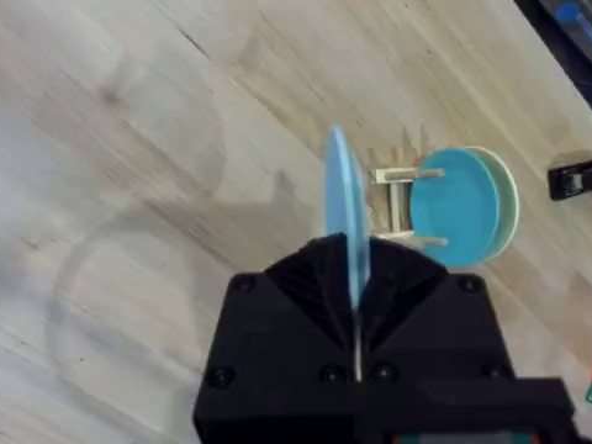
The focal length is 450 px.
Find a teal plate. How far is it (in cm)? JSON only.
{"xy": [454, 201], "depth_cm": 43.3}
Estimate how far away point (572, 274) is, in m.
0.609
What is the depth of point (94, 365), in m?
0.370
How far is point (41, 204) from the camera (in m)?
0.350
